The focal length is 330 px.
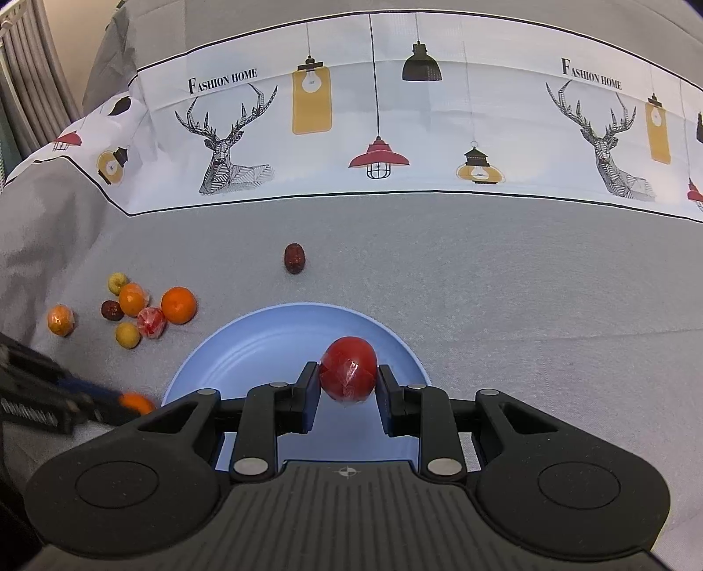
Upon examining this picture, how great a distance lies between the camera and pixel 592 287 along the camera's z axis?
26.5 cm

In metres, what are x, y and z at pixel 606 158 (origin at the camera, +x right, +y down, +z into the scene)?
(0.411, -0.217, 0.371)

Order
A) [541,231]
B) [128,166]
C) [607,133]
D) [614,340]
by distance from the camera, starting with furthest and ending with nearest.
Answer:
[128,166]
[607,133]
[541,231]
[614,340]

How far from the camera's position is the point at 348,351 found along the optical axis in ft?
0.472

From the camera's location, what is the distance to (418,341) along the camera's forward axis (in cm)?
25.9

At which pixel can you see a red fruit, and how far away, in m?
(348, 369), 0.138 m

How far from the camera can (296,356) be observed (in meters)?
0.258

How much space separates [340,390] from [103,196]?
0.519 m

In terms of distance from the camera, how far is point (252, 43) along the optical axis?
0.403m

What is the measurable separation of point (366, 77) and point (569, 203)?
33.8cm

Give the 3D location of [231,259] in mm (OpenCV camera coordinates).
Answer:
(-132, -39, 352)

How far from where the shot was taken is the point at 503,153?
0.404 meters

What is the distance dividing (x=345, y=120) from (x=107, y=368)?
448 millimetres

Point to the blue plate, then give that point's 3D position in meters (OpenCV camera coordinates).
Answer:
(264, 334), at (-0.070, 0.033, 0.266)

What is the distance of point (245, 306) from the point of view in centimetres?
30.5

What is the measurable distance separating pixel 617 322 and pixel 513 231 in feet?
0.499

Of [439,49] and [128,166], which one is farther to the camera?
[128,166]

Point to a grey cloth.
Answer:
(505, 272)

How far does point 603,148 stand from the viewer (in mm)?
370

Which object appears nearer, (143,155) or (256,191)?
(256,191)
